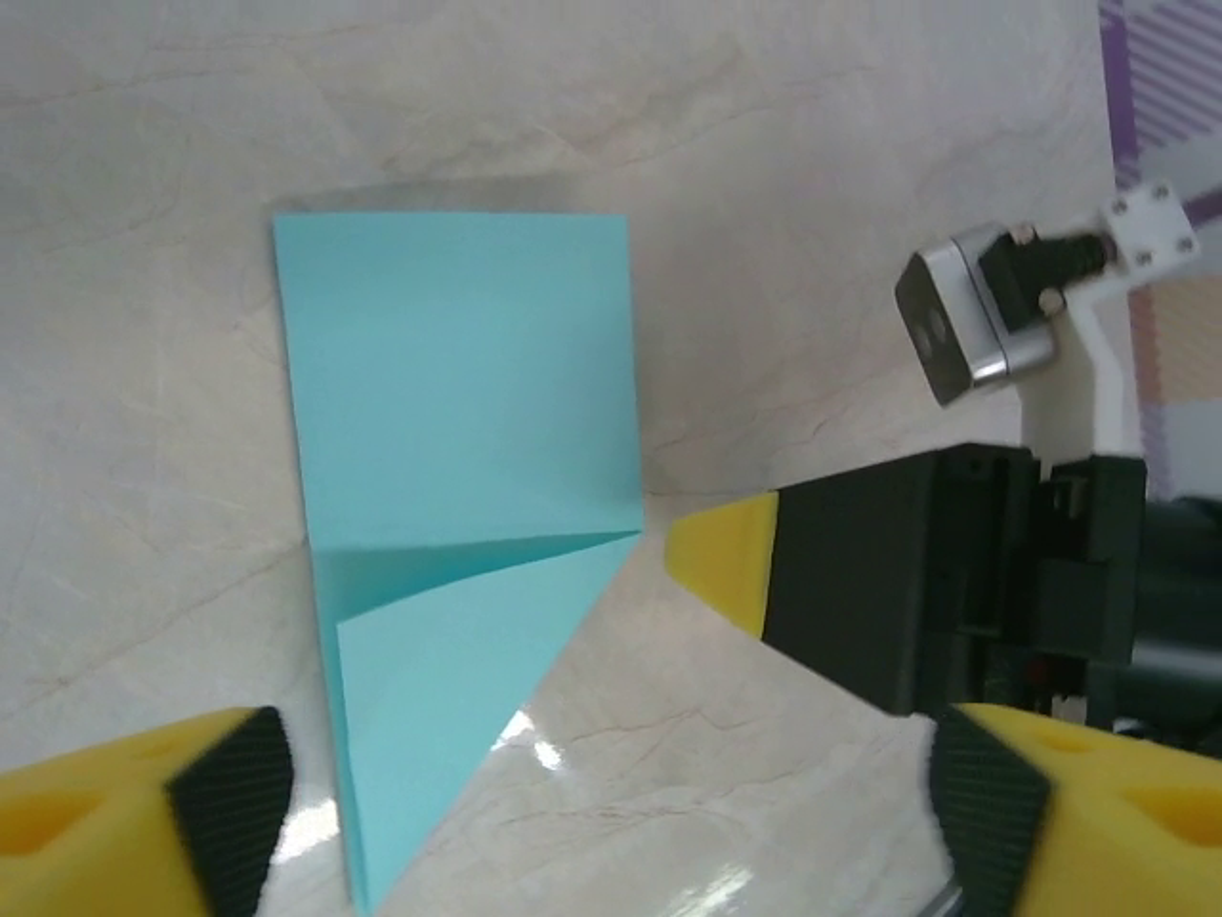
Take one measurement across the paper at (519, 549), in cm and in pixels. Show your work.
True size: about 9.7 cm
Opposite edges: (312, 566), (634, 541)
Apparent size = sqrt((634 - 312)^2 + (566 - 541)^2) = 323 px
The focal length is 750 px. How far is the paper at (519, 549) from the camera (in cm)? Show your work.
Depth = focal length * true size / apparent size = 750 * 9.7 / 323 = 22.5 cm
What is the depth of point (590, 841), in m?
0.253
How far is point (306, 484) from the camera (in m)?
0.198
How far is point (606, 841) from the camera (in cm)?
25.6
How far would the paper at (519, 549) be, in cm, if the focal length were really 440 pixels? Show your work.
Depth = focal length * true size / apparent size = 440 * 9.7 / 323 = 13.2 cm
